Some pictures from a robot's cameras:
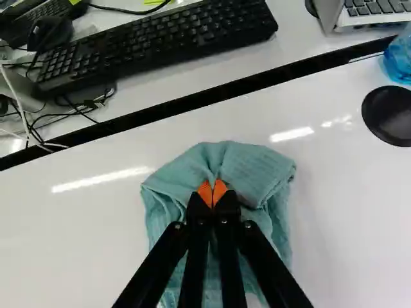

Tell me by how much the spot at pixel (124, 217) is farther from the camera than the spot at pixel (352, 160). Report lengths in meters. 0.032 metres
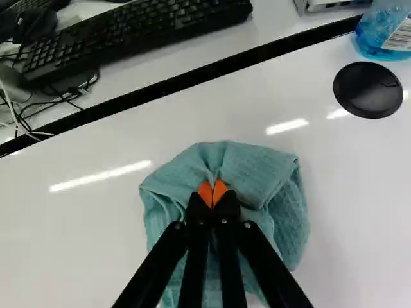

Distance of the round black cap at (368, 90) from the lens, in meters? 0.205 metres
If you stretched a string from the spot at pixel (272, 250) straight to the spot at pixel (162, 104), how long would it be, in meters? 0.251 metres
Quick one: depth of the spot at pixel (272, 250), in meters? 0.103 metres
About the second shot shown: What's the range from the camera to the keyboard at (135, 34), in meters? 0.251 metres
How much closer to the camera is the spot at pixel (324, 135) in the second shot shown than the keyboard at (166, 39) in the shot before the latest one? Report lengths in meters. 0.044 metres
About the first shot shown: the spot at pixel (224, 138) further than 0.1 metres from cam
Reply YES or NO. YES
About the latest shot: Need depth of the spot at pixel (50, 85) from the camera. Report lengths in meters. 0.283 metres
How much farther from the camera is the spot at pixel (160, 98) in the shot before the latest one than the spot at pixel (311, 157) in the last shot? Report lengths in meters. 0.059 metres
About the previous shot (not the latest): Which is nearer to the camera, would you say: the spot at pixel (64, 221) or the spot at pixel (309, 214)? the spot at pixel (309, 214)
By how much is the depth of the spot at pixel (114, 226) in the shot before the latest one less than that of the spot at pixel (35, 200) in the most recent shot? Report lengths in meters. 0.035 metres
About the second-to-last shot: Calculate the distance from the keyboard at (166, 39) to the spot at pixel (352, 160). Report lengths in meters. 0.328 metres
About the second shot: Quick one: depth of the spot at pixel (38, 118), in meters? 0.291 metres
